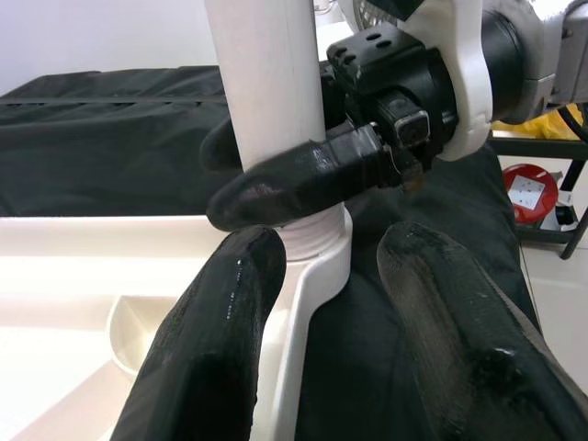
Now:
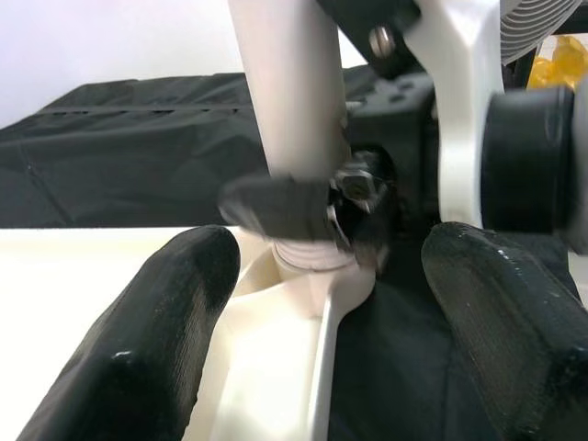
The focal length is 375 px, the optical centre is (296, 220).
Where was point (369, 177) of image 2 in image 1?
moved
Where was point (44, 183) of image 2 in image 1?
out of view
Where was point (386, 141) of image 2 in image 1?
moved
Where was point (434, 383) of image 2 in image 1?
[377, 373]
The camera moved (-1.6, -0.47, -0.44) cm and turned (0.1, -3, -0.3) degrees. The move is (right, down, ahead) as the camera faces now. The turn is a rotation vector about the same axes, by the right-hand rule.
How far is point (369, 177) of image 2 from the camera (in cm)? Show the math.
In image 1: it moved, so can't triangulate
Depth by eye: about 10.4 cm
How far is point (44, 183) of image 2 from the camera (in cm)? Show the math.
In image 1: out of view, so can't triangulate
Depth by eye: about 33.4 cm
